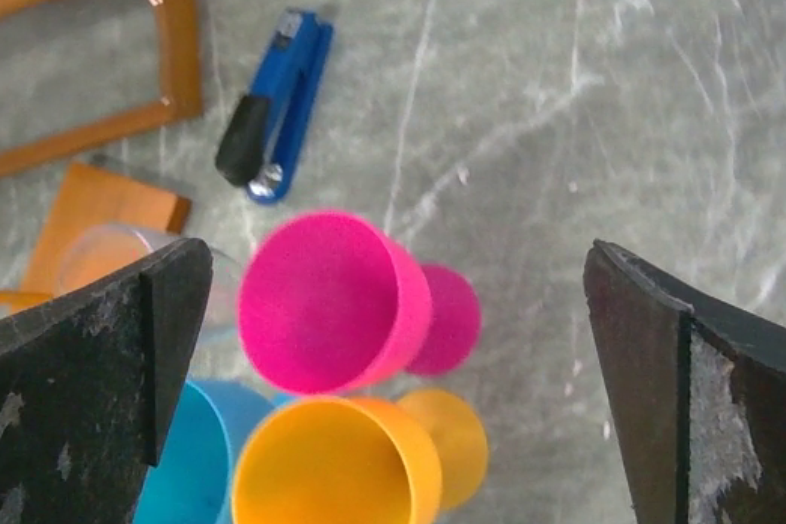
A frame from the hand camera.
range to the blue stapler at <274, 109> from gripper tips: 34.4 cm.
